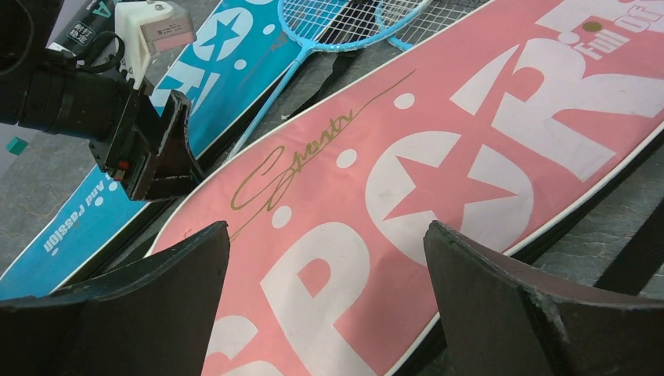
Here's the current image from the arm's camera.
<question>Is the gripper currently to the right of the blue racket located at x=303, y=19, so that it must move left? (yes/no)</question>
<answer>yes</answer>
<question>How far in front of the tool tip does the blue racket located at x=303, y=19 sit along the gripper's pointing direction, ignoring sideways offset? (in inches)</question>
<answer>~13.3in</answer>
